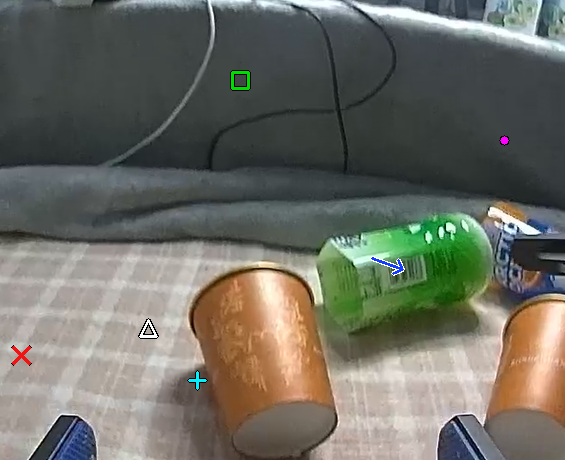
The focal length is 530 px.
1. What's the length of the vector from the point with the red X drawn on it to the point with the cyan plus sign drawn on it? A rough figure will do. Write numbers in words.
Five inches.
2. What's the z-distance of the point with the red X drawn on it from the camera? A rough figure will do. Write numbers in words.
Twelve inches.
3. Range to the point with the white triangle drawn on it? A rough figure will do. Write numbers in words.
Thirteen inches.
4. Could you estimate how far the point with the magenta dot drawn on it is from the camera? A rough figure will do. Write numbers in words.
Eighteen inches.
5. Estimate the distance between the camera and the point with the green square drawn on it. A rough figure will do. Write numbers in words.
Seventeen inches.
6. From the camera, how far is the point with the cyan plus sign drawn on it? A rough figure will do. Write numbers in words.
Twelve inches.
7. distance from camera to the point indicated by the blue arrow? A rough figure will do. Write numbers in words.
Thirteen inches.
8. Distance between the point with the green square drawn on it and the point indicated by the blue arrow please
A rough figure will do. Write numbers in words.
Eight inches.
